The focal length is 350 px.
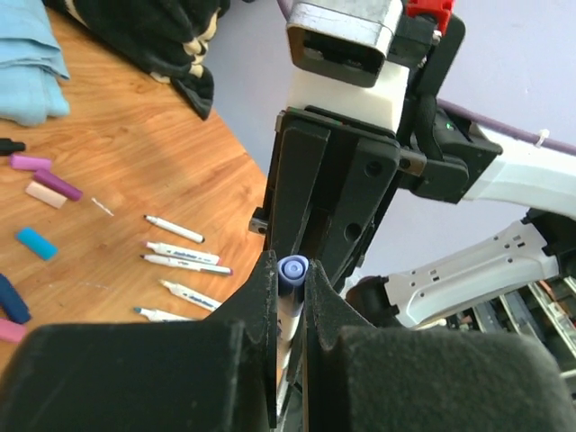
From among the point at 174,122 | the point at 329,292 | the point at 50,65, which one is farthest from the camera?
the point at 174,122

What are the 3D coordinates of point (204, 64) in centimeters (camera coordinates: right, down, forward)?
(-17.8, -31.1, 70.1)

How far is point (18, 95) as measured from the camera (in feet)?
1.044

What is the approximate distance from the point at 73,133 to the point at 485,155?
0.408 metres

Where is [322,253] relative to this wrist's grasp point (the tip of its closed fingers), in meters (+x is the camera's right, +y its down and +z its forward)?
(0.015, -0.001, 0.029)

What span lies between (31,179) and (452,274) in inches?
18.55

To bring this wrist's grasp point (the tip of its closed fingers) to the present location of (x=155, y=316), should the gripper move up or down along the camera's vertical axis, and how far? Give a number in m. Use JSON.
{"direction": "down", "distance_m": 0.076}

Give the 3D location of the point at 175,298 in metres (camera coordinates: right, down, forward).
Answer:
(-0.128, 0.086, 0.381)

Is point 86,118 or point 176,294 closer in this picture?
point 176,294

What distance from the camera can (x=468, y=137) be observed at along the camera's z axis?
272mm

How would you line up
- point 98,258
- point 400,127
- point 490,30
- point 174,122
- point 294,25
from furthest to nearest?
point 490,30, point 174,122, point 98,258, point 400,127, point 294,25

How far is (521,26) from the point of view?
576 millimetres

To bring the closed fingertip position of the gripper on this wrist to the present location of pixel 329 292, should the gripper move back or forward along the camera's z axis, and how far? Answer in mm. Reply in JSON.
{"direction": "back", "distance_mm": 48}

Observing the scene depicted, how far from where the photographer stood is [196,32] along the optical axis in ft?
1.805

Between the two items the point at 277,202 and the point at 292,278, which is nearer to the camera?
the point at 292,278

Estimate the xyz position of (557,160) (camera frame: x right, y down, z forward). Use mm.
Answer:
(232, -51, 305)

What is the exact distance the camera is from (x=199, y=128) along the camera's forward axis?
0.605 meters

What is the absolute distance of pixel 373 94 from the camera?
0.169 meters

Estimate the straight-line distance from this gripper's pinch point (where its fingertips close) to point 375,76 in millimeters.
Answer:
89

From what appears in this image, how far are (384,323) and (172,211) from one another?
1.025ft

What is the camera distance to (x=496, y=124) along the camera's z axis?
0.304 meters

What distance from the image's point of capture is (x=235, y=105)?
0.725 metres

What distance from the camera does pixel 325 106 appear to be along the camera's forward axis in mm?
175

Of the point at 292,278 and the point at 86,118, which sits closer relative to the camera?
the point at 292,278

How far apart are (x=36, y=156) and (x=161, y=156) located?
16.8cm

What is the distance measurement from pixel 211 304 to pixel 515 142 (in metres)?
0.347

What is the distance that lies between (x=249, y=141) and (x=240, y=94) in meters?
0.098
